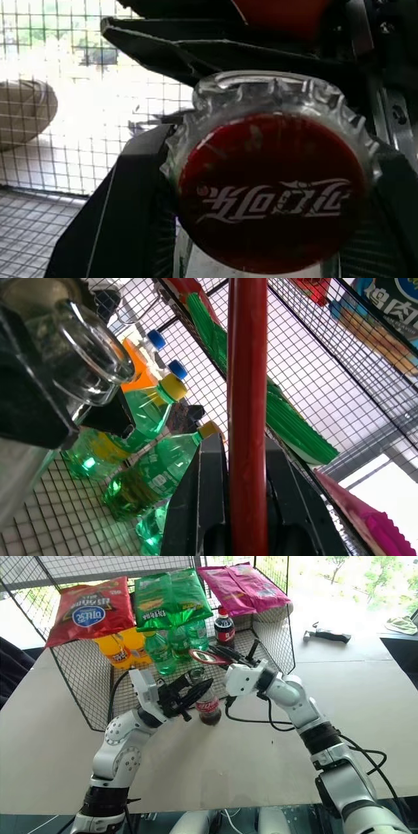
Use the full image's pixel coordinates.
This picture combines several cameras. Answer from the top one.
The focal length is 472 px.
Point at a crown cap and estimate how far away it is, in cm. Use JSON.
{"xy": [270, 188], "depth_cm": 6.9}
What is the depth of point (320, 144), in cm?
6.7
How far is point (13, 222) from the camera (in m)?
0.36
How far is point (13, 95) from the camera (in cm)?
48.2
